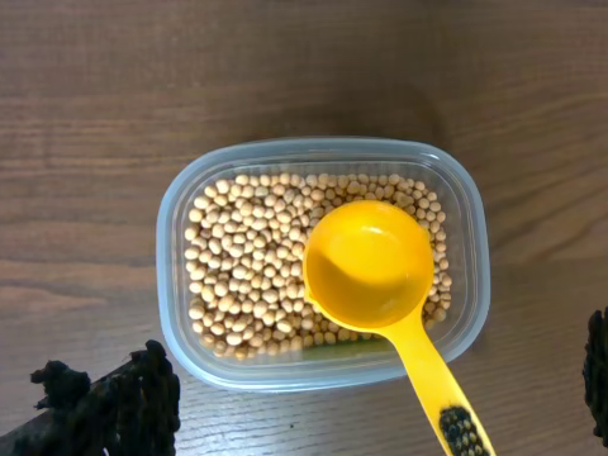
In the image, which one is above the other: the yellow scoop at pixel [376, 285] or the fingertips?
the yellow scoop at pixel [376, 285]
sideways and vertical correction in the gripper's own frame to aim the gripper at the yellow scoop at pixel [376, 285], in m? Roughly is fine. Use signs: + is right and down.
[0.01, 0.04]
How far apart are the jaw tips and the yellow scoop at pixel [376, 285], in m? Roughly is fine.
0.12
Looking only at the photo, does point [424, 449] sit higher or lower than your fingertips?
lower
